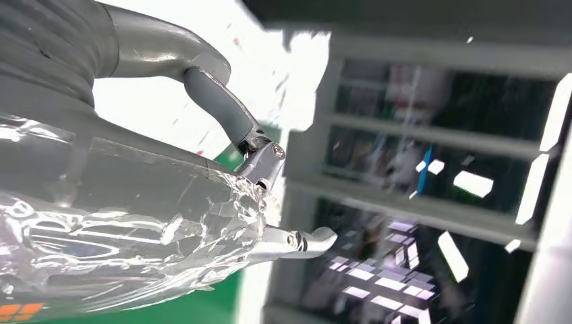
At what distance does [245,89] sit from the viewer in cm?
47.0

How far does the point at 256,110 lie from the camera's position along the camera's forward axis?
507mm

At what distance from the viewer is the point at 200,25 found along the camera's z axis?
362mm
